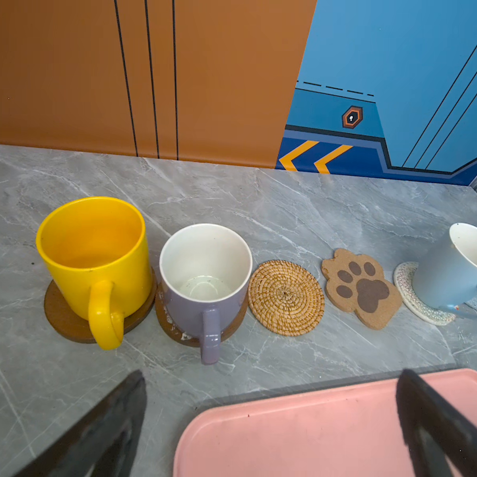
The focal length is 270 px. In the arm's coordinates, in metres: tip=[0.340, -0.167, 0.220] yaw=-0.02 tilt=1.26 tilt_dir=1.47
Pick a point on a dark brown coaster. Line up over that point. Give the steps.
Dark brown coaster: at (169, 326)
Spot straight below the gripper: (211, 468)
Gap right in the picture: about -0.063 m
Gap up in the picture: about 0.111 m
Picture right, in the arm's axes = (cos(yaw), sin(yaw)) = (cos(-0.02), sin(-0.02)) = (1.000, -0.020)
Picture up, in the arm's axes = (-sin(yaw), cos(yaw)) = (0.020, 1.000)
Move = gap right * picture right + gap up * picture up = -0.063 * (1.000, -0.020) + 0.111 * (0.020, 1.000) = (-0.061, 0.112) m
New position = tip + move = (0.340, -0.167) + (-0.061, 0.112) = (0.279, -0.055) m
Distance to move = sqrt((-0.061)^2 + 0.112^2) = 0.128 m
Lined up already (within 0.02 m)? 0.128 >= 0.02, so no
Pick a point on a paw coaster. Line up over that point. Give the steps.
Paw coaster: at (360, 287)
Spot straight below the gripper: (211, 468)
Gap right in the picture: about 0.188 m
Gap up in the picture: about 0.196 m
Picture right, in the arm's axes = (cos(yaw), sin(yaw)) = (cos(-0.02), sin(-0.02)) = (1.000, -0.020)
Picture up, in the arm's axes = (-sin(yaw), cos(yaw)) = (0.020, 1.000)
Move = gap right * picture right + gap up * picture up = 0.188 * (1.000, -0.020) + 0.196 * (0.020, 1.000) = (0.192, 0.192) m
New position = tip + move = (0.340, -0.167) + (0.192, 0.192) = (0.532, 0.025) m
Distance to move = sqrt(0.192^2 + 0.192^2) = 0.272 m
Lined up already (within 0.02 m)? 0.272 >= 0.02, so no
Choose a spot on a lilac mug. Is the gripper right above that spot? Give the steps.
Lilac mug: at (203, 284)
Spot straight below the gripper: (211, 468)
Gap right in the picture: about -0.035 m
Gap up in the picture: about 0.160 m
Picture right, in the arm's axes = (cos(yaw), sin(yaw)) = (cos(-0.02), sin(-0.02)) = (1.000, -0.020)
Picture up, in the arm's axes = (-sin(yaw), cos(yaw)) = (0.020, 1.000)
Move = gap right * picture right + gap up * picture up = -0.035 * (1.000, -0.020) + 0.160 * (0.020, 1.000) = (-0.032, 0.161) m
New position = tip + move = (0.340, -0.167) + (-0.032, 0.161) = (0.308, -0.006) m
Distance to move = sqrt((-0.032)^2 + 0.161^2) = 0.164 m
Lined up (within 0.02 m)? 0.164 >= 0.02, so no
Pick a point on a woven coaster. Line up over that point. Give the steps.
Woven coaster: at (286, 297)
Spot straight below the gripper: (211, 468)
Gap right in the picture: about 0.074 m
Gap up in the picture: about 0.167 m
Picture right, in the arm's axes = (cos(yaw), sin(yaw)) = (cos(-0.02), sin(-0.02)) = (1.000, -0.020)
Picture up, in the arm's axes = (-sin(yaw), cos(yaw)) = (0.020, 1.000)
Move = gap right * picture right + gap up * picture up = 0.074 * (1.000, -0.020) + 0.167 * (0.020, 1.000) = (0.077, 0.166) m
New position = tip + move = (0.340, -0.167) + (0.077, 0.166) = (0.417, -0.001) m
Distance to move = sqrt(0.077^2 + 0.166^2) = 0.183 m
Lined up already (within 0.02 m)? 0.183 >= 0.02, so no
